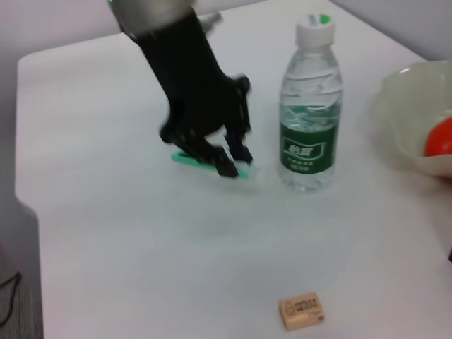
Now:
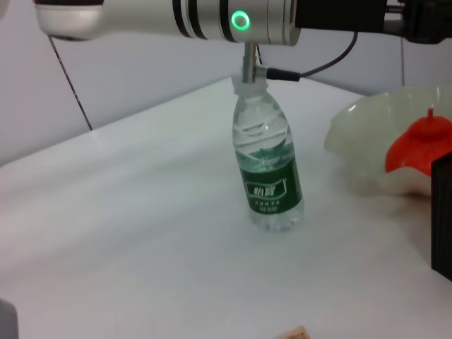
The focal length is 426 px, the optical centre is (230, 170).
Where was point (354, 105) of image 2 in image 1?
[408, 68]
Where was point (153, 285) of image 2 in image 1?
[173, 218]
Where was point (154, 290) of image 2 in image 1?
[174, 223]
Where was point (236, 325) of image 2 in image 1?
[250, 275]
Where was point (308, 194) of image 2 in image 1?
[342, 155]
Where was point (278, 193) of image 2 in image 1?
[314, 155]
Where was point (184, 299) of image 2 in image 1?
[202, 238]
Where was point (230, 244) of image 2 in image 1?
[253, 191]
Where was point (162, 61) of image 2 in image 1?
out of view
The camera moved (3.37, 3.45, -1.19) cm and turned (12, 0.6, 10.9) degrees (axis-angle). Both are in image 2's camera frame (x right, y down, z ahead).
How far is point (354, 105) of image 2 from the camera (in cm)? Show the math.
In image 1: (408, 68)
Lens distortion: small
With the camera's turn undone = (408, 68) rotated by (-12, -0.6, -10.9) degrees = (383, 129)
Parallax in x = 383 - 354 = 29 px
Pixels from centre = 383 - 230 = 153 px
Depth = (focal length · move right - pixels from centre · move ahead) / parallax = (426 · 3.37 - 153 · (-1.19)) / 29 = (1435.62 - (-182.07)) / 29 = 1617.69 / 29 = 55.8 cm
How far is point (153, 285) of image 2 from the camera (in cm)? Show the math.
In image 1: (173, 218)
Lens distortion: small
With the camera's turn undone = (173, 218) rotated by (-12, -0.6, -10.9) degrees = (185, 323)
Parallax in y = 323 - 285 = 38 px
Pixels from centre = 323 - 170 = 153 px
Depth = (focal length · move down - pixels from centre · move ahead) / parallax = (426 · 3.45 - 153 · (-1.19)) / 38 = (1469.7 - (-182.07)) / 38 = 1651.77 / 38 = 43.5 cm
